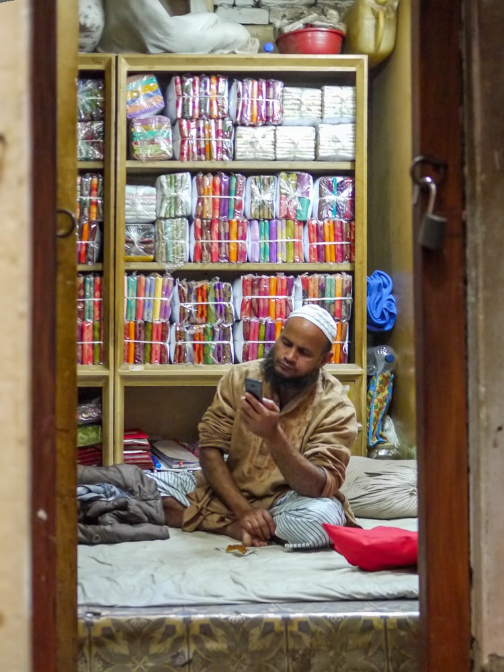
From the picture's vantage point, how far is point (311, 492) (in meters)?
2.61

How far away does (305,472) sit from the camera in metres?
2.56

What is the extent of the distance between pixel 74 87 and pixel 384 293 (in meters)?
2.82

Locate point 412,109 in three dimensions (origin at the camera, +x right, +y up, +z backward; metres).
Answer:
(0.31, 0.44, -1.48)

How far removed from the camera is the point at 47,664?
4.25 ft

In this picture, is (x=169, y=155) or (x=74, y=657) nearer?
(x=74, y=657)

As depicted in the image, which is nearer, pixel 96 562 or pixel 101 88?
pixel 96 562

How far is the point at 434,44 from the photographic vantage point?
1.43 m

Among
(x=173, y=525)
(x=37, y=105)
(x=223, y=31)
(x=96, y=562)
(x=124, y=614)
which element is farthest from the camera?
(x=223, y=31)

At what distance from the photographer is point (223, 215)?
3.84 m

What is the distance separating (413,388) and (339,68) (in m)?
1.66

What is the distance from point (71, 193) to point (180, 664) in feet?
3.93

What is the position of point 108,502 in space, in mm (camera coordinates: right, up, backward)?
(-503, -586, -2666)

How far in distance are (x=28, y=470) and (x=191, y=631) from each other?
888mm

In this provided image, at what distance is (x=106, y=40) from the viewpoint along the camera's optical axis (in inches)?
151

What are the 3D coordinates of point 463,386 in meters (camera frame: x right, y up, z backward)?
(0.40, -0.10, -1.42)

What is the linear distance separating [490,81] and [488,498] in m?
0.77

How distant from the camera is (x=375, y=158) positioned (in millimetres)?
4367

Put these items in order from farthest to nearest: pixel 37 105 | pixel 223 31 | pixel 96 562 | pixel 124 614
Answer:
pixel 223 31 → pixel 96 562 → pixel 124 614 → pixel 37 105

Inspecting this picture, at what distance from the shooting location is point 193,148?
379cm

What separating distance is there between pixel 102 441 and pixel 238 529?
1.31 m

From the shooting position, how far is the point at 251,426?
2.54 meters

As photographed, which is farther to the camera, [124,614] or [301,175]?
[301,175]
